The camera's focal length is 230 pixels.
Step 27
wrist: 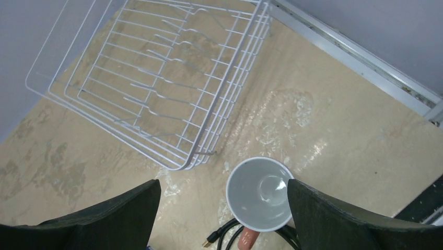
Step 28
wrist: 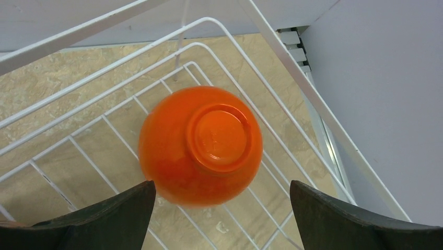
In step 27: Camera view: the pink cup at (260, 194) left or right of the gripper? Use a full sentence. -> Horizontally, the pink cup at (260, 194) is offset from the gripper to the right.
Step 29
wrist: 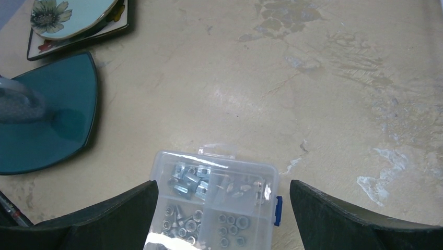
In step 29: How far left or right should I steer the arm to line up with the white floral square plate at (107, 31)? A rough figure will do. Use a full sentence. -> Measured sideways from the fingers, the position of the white floral square plate at (107, 31) is 19 cm left.
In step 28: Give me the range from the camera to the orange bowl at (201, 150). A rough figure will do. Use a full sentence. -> The photo places the orange bowl at (201, 150) at a depth of 14 cm.
